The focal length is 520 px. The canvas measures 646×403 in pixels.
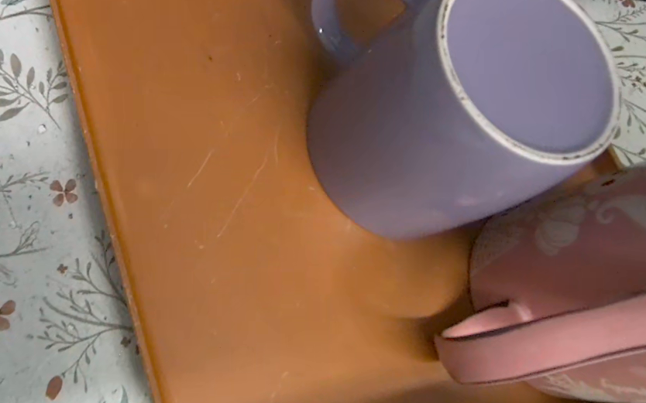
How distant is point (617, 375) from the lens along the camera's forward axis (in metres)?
0.238

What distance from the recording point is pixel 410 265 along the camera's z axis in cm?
27.3

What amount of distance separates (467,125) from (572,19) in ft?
0.218

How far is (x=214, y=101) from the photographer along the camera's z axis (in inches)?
9.78

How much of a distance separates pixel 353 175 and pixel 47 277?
138mm

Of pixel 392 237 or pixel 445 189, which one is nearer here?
pixel 445 189

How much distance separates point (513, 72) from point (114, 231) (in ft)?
0.558

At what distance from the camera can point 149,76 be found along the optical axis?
0.236 meters

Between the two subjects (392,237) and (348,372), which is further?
(392,237)

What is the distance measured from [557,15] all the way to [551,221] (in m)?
0.077

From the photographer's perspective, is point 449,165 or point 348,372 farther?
point 348,372

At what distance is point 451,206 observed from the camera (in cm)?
23.2

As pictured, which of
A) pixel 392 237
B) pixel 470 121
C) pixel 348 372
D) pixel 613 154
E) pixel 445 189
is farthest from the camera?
pixel 613 154

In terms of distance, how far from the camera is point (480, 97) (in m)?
0.240

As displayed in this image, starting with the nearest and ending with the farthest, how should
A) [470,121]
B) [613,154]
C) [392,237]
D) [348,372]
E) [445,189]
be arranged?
1. [470,121]
2. [445,189]
3. [348,372]
4. [392,237]
5. [613,154]

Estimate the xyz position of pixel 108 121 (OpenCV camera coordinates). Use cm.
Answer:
(-9.6, -3.4, 22.2)

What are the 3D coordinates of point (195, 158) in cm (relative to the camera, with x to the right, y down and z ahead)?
(-5.9, -1.8, 23.7)

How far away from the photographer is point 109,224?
20.0cm

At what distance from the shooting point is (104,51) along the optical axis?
0.749 feet

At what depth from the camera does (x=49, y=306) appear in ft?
0.637

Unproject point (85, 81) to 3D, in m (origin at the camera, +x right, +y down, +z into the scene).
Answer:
(-0.108, -0.052, 0.220)

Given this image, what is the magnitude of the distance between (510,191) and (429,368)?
8.8 centimetres

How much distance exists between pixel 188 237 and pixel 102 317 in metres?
0.049
